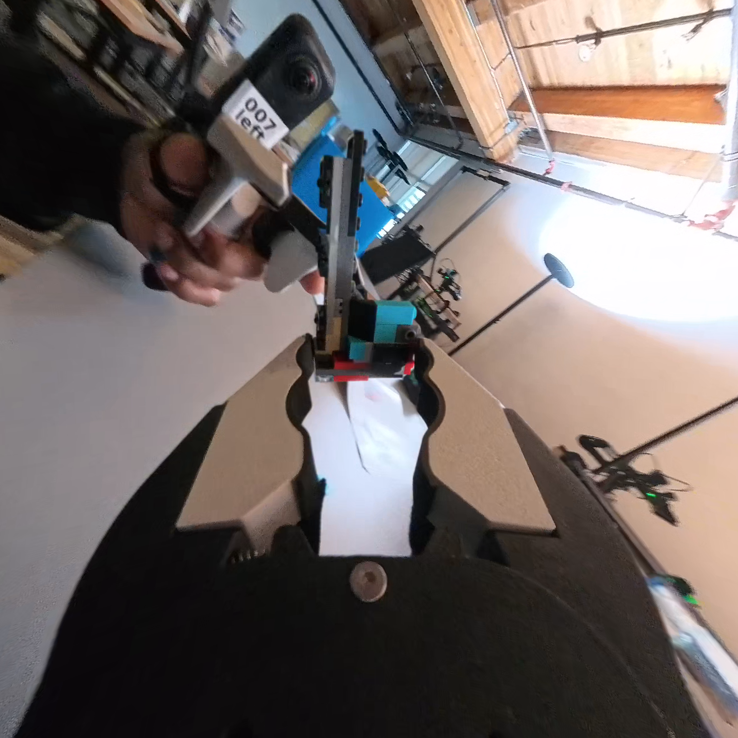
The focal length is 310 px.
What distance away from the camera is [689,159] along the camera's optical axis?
264.6 centimetres

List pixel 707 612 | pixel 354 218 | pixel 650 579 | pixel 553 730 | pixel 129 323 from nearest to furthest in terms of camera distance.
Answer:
pixel 553 730
pixel 354 218
pixel 129 323
pixel 650 579
pixel 707 612

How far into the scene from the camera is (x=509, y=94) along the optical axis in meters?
4.040

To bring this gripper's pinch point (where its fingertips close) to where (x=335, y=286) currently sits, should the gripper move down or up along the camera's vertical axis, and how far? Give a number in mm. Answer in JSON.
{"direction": "up", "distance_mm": 19}

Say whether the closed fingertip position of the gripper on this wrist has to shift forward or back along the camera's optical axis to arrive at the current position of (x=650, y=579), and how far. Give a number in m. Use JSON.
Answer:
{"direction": "forward", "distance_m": 0.908}

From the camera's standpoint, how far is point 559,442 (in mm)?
2475

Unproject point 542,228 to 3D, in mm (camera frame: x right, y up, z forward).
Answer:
(1974, 1599, 3514)

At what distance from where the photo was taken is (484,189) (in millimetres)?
4352

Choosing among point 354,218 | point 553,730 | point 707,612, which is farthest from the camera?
point 707,612

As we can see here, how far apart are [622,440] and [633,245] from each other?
1789 millimetres

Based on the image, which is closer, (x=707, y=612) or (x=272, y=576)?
(x=272, y=576)

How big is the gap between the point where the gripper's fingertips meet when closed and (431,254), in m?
1.521

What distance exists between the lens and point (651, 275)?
2565 millimetres

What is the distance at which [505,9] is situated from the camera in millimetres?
3009

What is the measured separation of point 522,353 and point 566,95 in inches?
117.30

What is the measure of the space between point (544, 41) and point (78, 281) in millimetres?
5047

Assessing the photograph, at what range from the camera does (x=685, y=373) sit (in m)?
2.148

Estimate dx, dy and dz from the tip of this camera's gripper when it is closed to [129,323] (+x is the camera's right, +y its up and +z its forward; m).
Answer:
(-0.164, 0.017, 0.061)

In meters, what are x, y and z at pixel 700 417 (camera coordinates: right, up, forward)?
(1.296, -0.190, 1.212)

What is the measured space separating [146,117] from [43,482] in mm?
3973

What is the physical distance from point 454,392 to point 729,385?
9.689 feet

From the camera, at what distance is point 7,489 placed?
0.394 ft

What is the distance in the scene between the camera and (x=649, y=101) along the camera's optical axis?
267.3cm

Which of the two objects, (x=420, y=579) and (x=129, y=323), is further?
(x=129, y=323)

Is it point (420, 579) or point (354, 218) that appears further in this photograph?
point (354, 218)

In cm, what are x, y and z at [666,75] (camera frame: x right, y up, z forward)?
(247.5, 244.3, 257.8)

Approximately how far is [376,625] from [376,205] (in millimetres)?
1356
